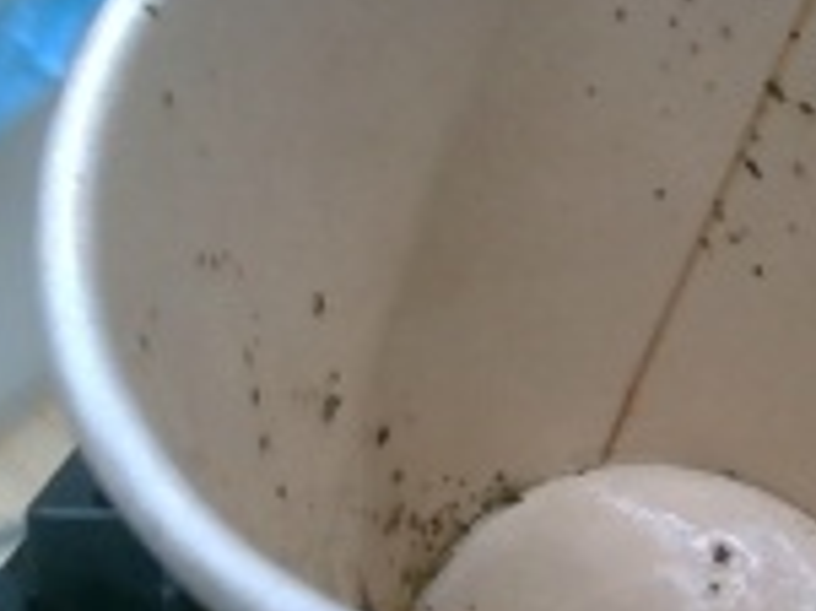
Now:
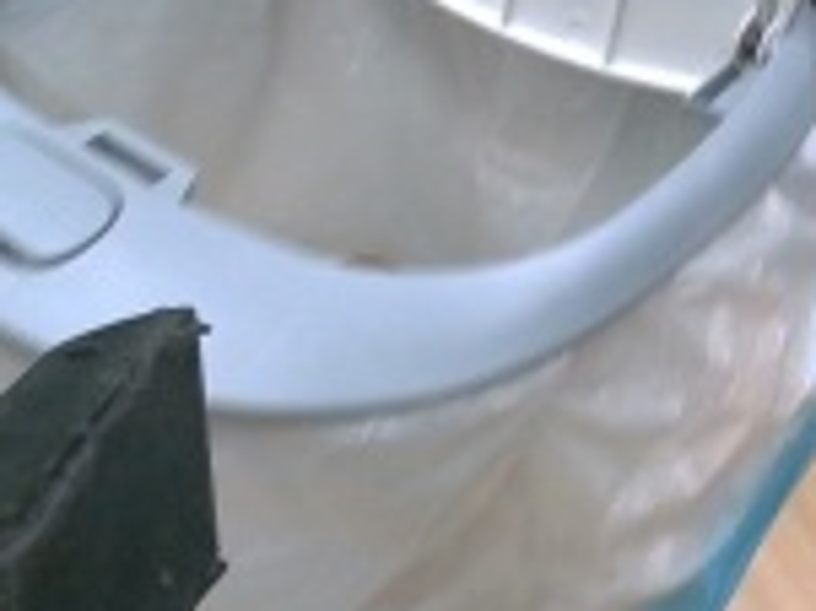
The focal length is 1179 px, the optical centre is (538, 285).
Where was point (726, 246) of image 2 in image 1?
out of view
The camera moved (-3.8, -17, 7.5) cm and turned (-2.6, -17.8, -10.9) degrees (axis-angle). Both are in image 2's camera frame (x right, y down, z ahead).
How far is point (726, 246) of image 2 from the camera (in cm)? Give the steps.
Same point in image 1: out of view, so can't triangulate
Depth ≈ 22.6 cm
